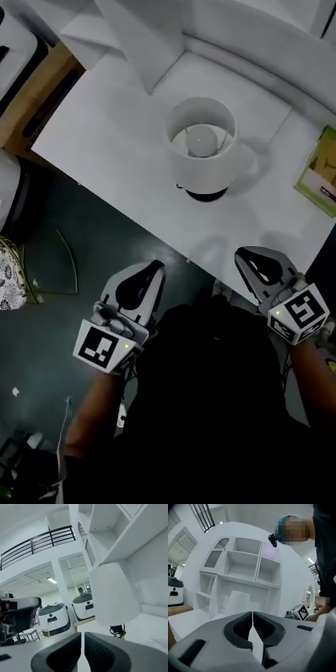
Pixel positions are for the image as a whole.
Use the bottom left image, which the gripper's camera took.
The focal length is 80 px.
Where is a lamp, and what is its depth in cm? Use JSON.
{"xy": [114, 594], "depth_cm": 20.5}
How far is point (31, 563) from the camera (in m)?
2.227
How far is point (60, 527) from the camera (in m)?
2.740
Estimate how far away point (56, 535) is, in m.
2.533
